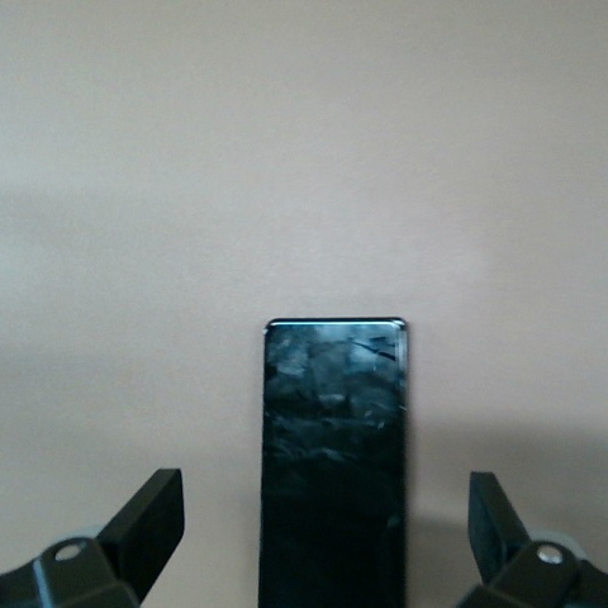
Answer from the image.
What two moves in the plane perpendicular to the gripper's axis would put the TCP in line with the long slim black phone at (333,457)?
0.1 in left, 0.8 in down
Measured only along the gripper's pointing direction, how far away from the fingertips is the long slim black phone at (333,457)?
Approx. 2.7 in
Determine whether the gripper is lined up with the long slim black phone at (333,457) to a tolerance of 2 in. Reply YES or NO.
YES
